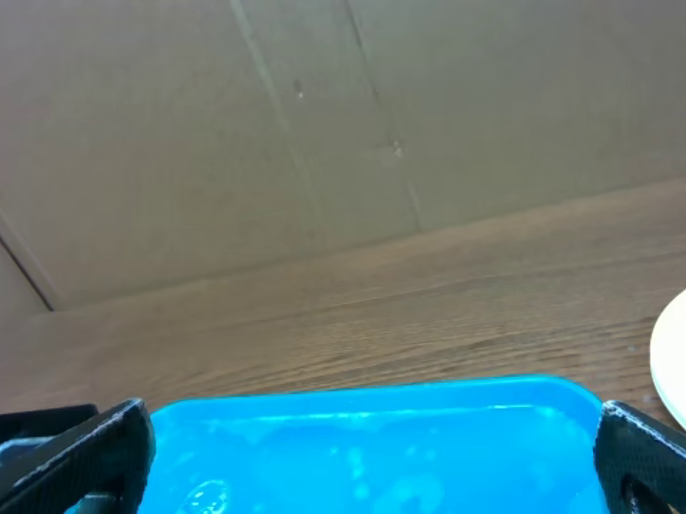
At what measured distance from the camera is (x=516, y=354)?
1.181 feet

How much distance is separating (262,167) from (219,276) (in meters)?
0.22

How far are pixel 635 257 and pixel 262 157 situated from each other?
1.607 ft

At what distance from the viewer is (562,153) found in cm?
53.9

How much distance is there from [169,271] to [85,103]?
30.1 centimetres

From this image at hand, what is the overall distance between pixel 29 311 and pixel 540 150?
42.31 inches

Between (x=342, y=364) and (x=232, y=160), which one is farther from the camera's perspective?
(x=232, y=160)

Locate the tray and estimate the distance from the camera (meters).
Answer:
(376, 443), 0.334 meters

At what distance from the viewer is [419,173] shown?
1.996 ft

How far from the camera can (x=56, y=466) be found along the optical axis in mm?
71

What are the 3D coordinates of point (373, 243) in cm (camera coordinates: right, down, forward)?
(4.6, -2.0, 67.8)

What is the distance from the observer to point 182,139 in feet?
2.31

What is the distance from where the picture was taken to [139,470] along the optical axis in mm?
94

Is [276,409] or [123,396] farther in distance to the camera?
[123,396]

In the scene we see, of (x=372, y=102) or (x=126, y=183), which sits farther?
(x=126, y=183)

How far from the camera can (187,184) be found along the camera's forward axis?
2.438 feet

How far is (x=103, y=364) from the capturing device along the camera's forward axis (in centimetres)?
65.0

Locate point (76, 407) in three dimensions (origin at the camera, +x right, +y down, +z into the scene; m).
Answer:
(-0.266, 0.151, 0.478)
